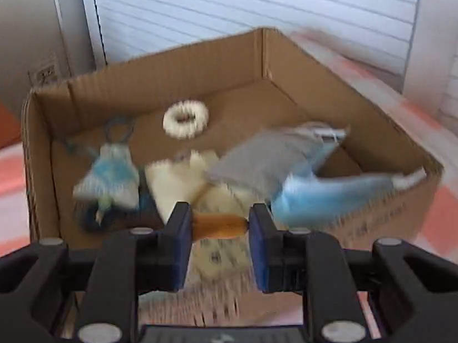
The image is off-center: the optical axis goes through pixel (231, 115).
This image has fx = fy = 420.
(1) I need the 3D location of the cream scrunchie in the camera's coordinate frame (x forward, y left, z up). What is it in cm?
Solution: (39.8, 3.5, -0.6)
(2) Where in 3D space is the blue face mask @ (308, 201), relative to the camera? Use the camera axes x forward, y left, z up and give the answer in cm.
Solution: (25.2, -5.4, -5.4)
